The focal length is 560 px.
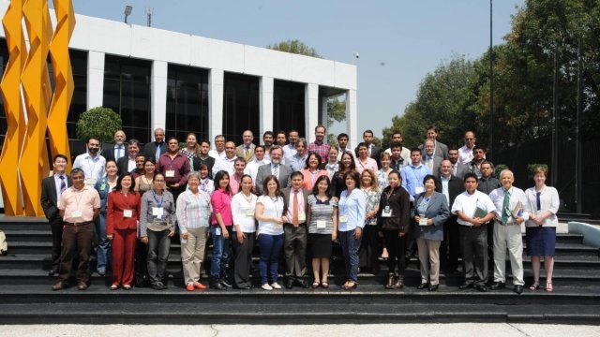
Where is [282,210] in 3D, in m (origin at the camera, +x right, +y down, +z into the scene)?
(-0.24, 0.57, 7.67)

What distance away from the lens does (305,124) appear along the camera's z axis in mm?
33781

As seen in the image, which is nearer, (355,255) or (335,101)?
(355,255)

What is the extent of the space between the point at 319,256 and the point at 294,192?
0.95 meters

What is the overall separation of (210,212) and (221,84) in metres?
22.9

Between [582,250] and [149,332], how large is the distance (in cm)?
669

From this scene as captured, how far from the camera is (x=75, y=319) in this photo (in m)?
6.73

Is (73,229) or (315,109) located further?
(315,109)

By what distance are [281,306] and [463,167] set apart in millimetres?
3610

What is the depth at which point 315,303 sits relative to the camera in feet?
24.0

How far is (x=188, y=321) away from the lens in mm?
6824

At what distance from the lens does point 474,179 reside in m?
7.63

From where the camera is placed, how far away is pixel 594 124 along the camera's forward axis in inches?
885

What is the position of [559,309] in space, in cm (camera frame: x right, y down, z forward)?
(335, 182, 721)

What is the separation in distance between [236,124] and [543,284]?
24611mm

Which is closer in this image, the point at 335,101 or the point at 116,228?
the point at 116,228

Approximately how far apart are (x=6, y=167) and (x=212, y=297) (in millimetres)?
5545

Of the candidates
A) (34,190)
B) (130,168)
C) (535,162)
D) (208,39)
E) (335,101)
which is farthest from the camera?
(335,101)

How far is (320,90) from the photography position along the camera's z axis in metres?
35.4

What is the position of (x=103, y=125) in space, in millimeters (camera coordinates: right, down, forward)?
(-7487, -1626, 21250)

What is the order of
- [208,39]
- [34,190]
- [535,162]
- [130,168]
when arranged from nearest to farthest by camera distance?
[130,168], [34,190], [535,162], [208,39]

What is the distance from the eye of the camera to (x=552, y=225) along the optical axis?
7562 millimetres

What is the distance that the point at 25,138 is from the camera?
34.2 ft
